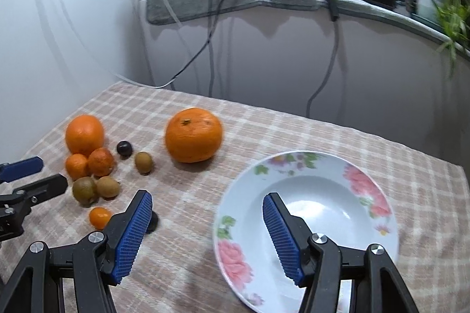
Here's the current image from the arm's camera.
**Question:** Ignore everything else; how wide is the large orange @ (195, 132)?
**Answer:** Just about 6.4 centimeters.

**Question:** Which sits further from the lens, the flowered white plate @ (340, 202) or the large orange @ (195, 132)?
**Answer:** It would be the large orange.

